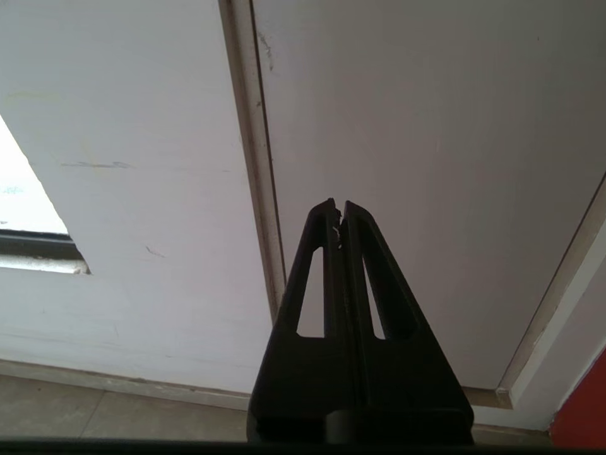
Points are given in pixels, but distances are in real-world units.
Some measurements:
[request] Distance, point (379,191) to point (399,146)?
[reply] 8.6 cm.
[request] Distance, point (209,322) to point (440,234)?
[reply] 54.9 cm.
[request] Distance, point (538,381) to point (147,19)?
[reply] 98.8 cm.
